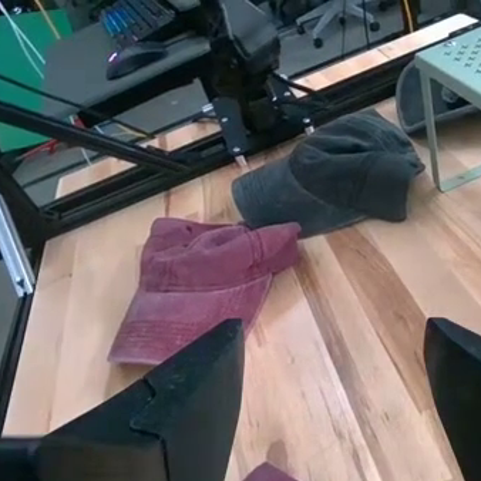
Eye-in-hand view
Q: Which side of the maroon hat at <197, 278> is the dark hat at <332, 171> on in the image, left or right?
A: right
Q: Which way, up or down in the image, would the dark hat at <332, 171> have to slide to end up at the maroon hat at <197, 278>?
A: down
